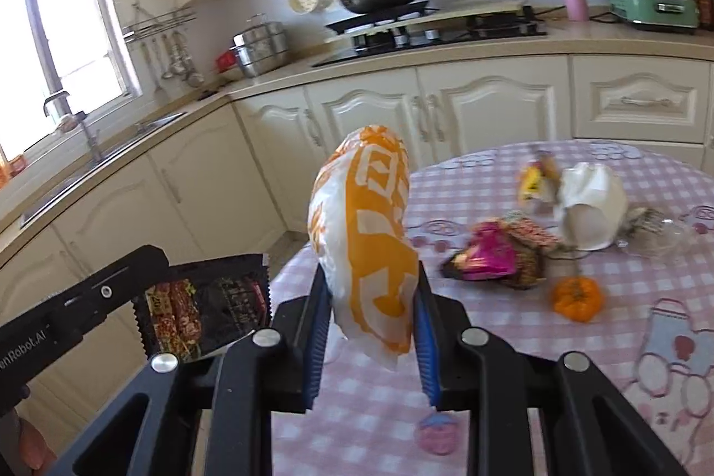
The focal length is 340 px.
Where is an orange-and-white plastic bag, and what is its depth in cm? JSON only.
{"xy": [362, 188], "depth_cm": 12.9}
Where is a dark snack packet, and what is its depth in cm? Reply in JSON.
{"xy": [211, 302], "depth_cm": 16.8}
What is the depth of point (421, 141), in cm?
101.2
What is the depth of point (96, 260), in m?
0.84
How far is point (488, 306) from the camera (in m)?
0.24
